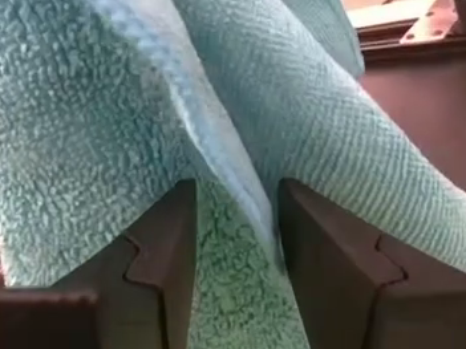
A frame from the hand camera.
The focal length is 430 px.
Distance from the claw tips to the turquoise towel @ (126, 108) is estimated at 3.7 cm.
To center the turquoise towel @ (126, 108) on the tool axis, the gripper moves 2.8 cm to the left and 2.3 cm up.
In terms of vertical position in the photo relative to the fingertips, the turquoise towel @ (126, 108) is further up.
